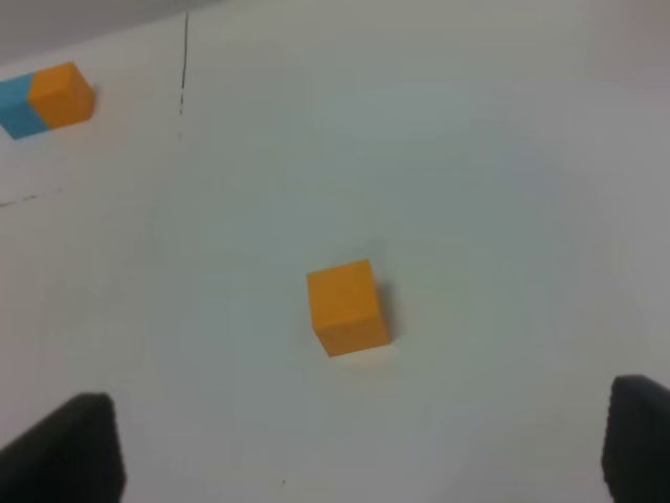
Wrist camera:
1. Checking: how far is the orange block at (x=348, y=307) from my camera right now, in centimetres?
~32.3 cm
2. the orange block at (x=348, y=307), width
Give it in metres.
~0.037 m
